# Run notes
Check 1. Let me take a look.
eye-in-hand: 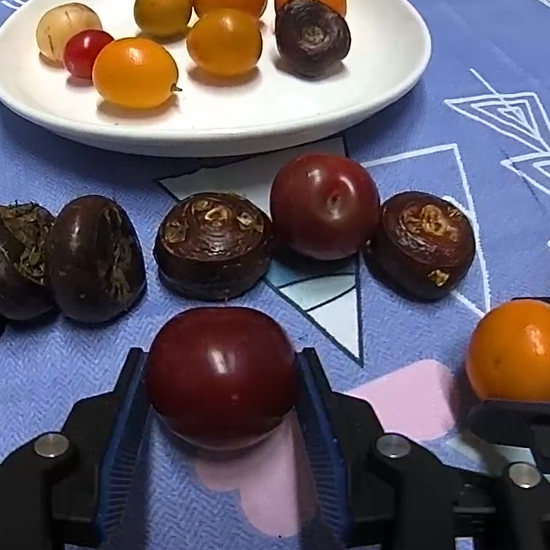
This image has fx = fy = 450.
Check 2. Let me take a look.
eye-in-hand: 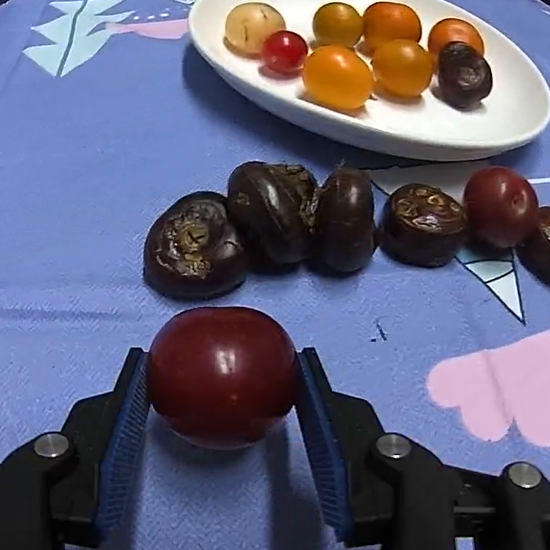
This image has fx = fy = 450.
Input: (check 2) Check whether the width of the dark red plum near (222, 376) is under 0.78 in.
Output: No.
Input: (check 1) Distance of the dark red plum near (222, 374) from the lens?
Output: 3.9 in.
